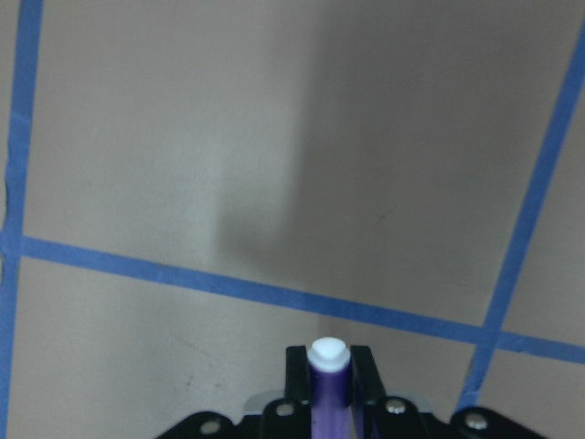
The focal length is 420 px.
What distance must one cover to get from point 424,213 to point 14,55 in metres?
0.200

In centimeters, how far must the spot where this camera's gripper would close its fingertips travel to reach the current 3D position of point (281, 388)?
7.5

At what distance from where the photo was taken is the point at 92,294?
0.690 ft

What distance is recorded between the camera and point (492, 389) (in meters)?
0.228

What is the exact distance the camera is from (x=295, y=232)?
0.678 ft

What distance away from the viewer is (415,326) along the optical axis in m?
0.219

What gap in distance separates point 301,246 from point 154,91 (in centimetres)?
9.8

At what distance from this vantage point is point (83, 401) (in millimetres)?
222

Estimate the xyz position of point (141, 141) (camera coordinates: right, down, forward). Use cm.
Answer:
(-7.1, -3.7, 19.5)

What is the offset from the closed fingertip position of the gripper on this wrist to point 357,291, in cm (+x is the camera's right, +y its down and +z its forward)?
(1.9, -2.2, 5.4)

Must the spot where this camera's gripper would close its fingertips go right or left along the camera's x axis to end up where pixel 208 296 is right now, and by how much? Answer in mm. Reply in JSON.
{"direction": "left", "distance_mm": 56}

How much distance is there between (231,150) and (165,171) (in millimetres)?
32

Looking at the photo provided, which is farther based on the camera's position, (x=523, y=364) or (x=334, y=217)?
(x=523, y=364)

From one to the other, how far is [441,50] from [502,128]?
0.152 feet

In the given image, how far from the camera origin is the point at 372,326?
8.59 inches

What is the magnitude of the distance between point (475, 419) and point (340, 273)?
11.1 cm

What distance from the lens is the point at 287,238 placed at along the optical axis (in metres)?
0.207

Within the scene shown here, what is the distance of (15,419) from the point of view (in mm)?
223

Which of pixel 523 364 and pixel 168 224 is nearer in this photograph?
pixel 168 224

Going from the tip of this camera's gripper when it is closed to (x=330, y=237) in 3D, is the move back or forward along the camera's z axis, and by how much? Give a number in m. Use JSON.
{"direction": "forward", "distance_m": 0.047}

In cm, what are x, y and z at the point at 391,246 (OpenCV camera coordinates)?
(4.8, 1.2, 20.9)

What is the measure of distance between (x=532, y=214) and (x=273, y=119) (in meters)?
0.134

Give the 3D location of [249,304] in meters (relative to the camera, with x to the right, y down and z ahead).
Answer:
(-0.023, 0.042, 0.214)

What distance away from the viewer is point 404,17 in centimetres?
18.7
